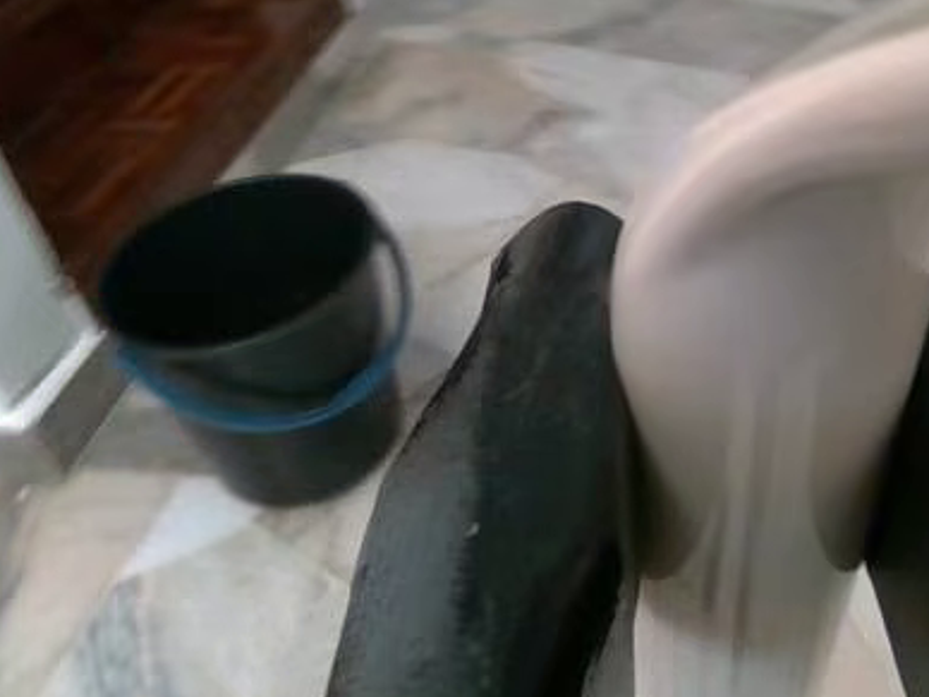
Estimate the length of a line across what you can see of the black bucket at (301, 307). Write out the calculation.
Real size ≈ 26.8 cm
Endpoints: (178, 418), (389, 230)
Size in the image = √((389 - 178)² + (418 - 230)²) = 283 px
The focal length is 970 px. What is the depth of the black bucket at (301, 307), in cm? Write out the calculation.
Depth = focal length × real size / size in the image = 970 × 26.8 / 283 = 91.9 cm
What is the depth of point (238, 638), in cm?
93.9
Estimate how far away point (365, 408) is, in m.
1.003
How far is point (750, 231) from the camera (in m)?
0.056
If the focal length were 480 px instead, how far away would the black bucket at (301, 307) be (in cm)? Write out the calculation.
Depth = focal length × real size / size in the image = 480 × 26.8 / 283 = 45.5 cm
